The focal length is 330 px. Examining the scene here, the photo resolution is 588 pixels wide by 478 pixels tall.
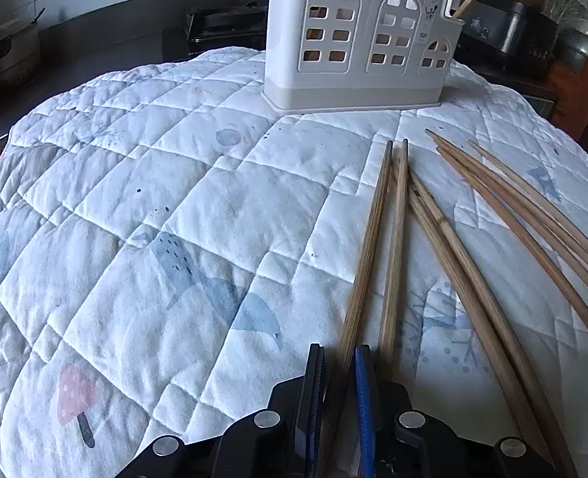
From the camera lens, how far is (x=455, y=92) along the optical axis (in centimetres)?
37.0

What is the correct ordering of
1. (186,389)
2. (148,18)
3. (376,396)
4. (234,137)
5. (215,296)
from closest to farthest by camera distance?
1. (376,396)
2. (186,389)
3. (215,296)
4. (234,137)
5. (148,18)

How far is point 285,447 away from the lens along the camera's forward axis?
6.7 cm

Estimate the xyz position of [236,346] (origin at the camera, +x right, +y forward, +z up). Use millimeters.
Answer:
(-23, 125, -42)

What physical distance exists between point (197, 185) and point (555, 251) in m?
0.238

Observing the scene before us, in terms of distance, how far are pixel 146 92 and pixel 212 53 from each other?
146 mm

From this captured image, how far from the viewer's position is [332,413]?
0.345 ft

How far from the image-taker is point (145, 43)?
0.633m

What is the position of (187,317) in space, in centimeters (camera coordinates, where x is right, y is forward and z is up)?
(-4.6, 13.4, -3.2)

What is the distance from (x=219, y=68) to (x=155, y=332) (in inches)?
13.53

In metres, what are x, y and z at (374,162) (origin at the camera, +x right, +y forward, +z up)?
(0.055, 0.223, 0.055)

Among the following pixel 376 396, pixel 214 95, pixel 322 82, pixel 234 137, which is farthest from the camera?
pixel 214 95

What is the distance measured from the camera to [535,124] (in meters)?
0.349

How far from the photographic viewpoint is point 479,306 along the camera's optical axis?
0.134 meters

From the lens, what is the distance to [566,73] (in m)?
0.709

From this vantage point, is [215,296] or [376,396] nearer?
[376,396]

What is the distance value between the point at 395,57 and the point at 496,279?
0.218 meters

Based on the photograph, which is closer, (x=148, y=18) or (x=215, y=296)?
(x=215, y=296)

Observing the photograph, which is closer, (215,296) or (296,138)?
(215,296)

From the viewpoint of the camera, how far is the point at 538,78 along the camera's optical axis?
29.82 inches

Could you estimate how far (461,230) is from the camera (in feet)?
0.585

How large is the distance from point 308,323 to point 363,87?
22.9 cm

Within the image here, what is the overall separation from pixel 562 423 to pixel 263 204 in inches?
7.52
